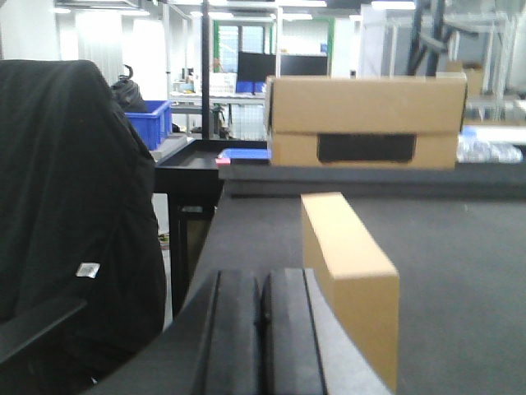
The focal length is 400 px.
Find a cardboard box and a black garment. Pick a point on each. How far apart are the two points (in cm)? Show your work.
Cardboard box: at (357, 276), depth ≈ 32.4 cm
Black garment: at (77, 164), depth ≈ 87.7 cm
Difference across the image ≈ 48.1 cm
Depth difference = 87.7 − 32.4 = 55.3 cm
Straight-line distance = √(difference across the image² + depth difference²) = √(48.1² + 55.3²) = 73.3 cm
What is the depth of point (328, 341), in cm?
7.9
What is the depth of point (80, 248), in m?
0.85
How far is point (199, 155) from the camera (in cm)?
194.8
